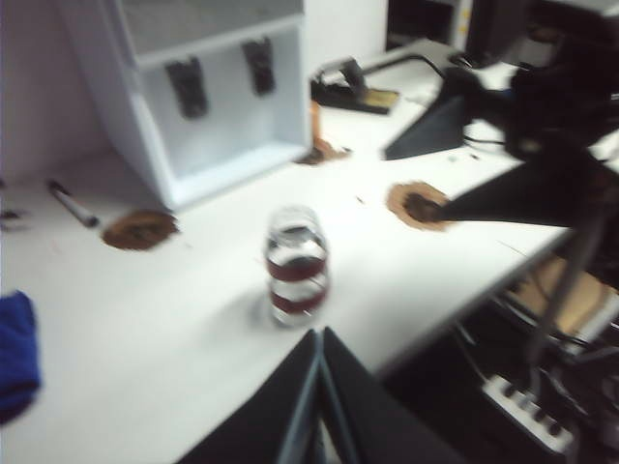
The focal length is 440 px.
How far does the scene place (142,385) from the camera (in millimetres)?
436

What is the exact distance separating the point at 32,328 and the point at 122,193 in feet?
0.860

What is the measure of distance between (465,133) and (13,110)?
0.696 m

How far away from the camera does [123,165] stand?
749 millimetres

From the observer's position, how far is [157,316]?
499 millimetres

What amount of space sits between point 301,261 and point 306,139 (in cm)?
35.5

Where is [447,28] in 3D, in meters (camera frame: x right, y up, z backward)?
(0.627, 0.993, -2.137)

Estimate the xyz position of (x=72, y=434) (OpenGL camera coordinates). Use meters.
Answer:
(-0.226, -0.185, -0.404)

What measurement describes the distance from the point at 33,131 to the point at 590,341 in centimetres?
136.5

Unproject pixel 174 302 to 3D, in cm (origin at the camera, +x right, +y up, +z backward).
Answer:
(-16.7, -8.0, -51.3)

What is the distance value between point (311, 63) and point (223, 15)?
46.1 cm

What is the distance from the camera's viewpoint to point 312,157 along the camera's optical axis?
28.75 inches

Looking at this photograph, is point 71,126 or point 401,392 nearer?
point 71,126

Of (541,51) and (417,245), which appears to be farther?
(541,51)

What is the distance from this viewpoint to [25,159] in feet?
2.409

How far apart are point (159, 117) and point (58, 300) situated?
0.851 ft

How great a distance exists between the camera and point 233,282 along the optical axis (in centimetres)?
52.8

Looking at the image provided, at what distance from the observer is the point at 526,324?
1.258 m

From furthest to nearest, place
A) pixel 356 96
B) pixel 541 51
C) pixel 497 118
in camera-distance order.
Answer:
pixel 541 51, pixel 356 96, pixel 497 118

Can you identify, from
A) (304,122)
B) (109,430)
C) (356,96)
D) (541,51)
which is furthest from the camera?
(541,51)

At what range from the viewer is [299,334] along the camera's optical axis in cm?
46.6

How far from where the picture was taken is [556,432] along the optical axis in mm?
1052
